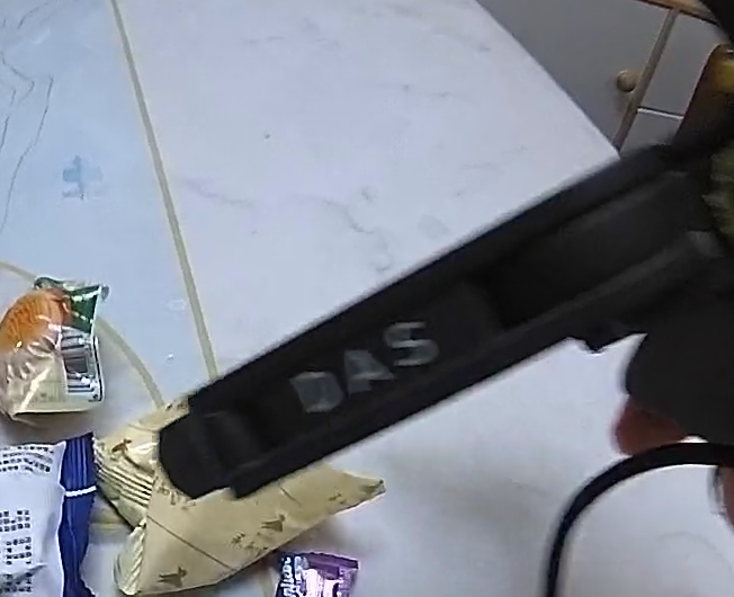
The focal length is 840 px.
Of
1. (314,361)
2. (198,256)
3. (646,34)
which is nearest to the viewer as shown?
(314,361)

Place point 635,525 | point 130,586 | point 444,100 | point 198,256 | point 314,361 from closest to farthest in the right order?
point 314,361
point 130,586
point 635,525
point 198,256
point 444,100

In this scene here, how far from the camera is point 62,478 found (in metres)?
0.244

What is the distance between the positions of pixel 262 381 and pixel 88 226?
0.249 m

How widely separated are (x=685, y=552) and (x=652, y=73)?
0.747 meters

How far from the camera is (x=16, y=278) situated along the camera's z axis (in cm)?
32.4

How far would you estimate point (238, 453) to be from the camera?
0.460 feet

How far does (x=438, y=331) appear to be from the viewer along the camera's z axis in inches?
4.97

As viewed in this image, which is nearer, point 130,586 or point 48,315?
point 130,586

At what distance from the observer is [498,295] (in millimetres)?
124

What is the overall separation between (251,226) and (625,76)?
680 millimetres

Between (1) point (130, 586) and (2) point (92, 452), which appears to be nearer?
(1) point (130, 586)

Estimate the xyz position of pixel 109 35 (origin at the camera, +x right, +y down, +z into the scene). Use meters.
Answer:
(-0.157, -0.174, 0.508)

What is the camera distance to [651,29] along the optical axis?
0.890 m

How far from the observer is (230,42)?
53.2 centimetres

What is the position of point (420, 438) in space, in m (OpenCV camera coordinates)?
(0.021, 0.052, 0.316)

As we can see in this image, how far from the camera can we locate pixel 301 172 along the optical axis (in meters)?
0.431

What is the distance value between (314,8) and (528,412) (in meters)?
0.390

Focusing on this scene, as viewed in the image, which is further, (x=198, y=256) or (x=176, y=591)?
(x=198, y=256)

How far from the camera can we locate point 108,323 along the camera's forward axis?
0.318 m

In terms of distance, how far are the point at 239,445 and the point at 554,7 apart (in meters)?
0.801

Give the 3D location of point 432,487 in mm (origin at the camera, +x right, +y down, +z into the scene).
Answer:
(25, 67, 300)

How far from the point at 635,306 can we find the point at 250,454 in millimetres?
68
